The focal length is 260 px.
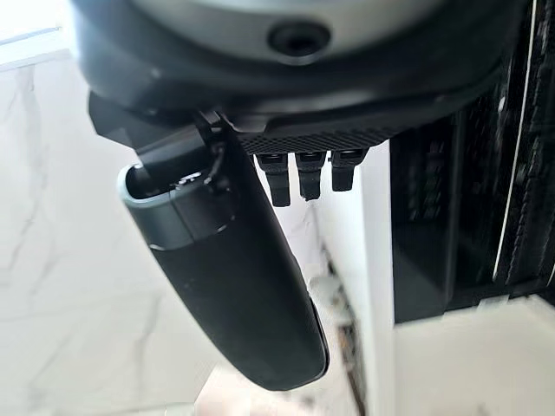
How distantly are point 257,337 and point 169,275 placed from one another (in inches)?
1.50

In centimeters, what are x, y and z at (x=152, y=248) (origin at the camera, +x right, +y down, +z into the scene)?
(-3.4, 0.8, 7.0)

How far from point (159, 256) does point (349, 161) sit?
4.01 inches

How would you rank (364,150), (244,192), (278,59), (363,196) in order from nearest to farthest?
(278,59) < (244,192) < (364,150) < (363,196)

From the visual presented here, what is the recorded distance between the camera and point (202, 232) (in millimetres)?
67

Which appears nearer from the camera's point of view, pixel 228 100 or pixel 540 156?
pixel 228 100

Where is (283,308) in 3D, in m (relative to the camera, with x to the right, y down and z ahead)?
(0.002, 0.030, 0.085)

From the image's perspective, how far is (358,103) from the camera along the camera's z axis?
5.2cm

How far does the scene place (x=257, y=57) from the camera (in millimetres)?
44

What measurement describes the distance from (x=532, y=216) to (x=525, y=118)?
0.544 ft

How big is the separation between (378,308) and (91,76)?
470 mm

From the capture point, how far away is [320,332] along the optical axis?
118 millimetres

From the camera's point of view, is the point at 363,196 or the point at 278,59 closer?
the point at 278,59

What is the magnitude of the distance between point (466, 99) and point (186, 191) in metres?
0.065

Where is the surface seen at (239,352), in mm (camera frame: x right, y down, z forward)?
(-13, 48, 93)

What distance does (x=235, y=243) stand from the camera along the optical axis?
0.070 metres

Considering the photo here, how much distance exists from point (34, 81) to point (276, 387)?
3.069ft

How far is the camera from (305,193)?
0.159 metres

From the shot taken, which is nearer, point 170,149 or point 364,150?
point 170,149

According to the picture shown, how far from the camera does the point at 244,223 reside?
0.227ft

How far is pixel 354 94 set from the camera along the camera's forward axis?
1.97 inches

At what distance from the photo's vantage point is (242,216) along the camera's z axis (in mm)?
69

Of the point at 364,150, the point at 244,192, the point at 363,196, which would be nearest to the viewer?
the point at 244,192
